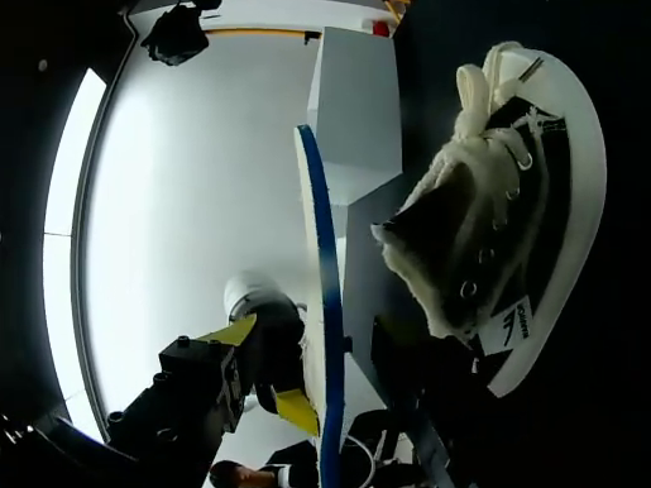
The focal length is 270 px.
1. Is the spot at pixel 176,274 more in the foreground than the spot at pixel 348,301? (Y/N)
N
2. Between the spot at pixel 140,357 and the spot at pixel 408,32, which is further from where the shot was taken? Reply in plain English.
The spot at pixel 140,357.
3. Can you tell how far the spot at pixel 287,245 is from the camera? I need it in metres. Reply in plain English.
Its depth is about 1.59 metres.
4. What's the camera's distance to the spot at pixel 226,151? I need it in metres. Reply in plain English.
Around 1.54 metres.
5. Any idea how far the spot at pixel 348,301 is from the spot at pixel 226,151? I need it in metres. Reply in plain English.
approx 1.31 metres
